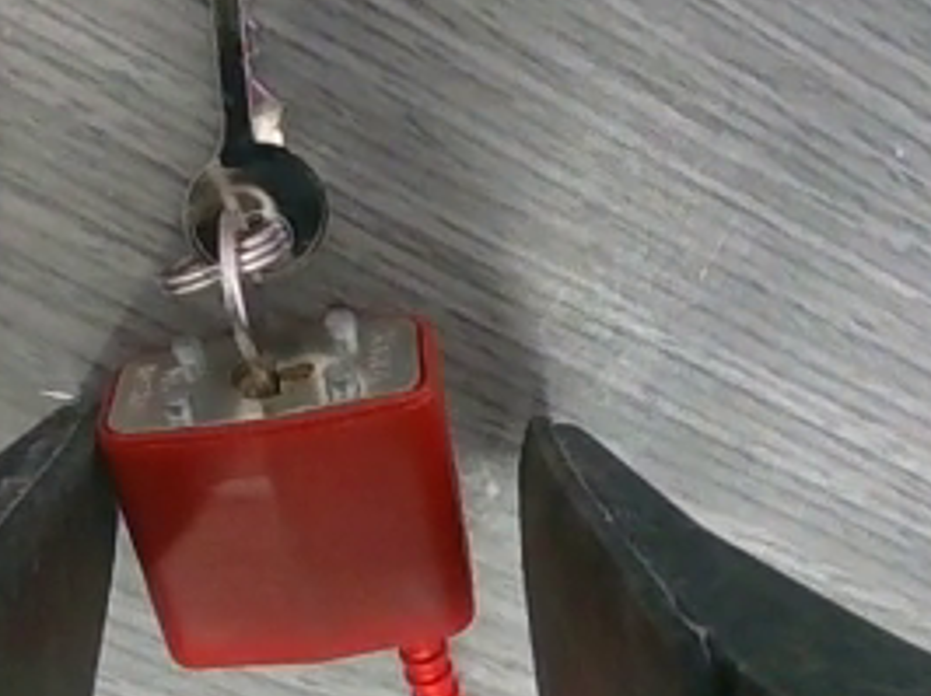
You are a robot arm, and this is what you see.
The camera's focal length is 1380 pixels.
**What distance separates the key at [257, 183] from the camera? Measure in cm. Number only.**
14

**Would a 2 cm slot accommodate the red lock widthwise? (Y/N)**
N.

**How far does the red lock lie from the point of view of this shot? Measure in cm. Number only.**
13

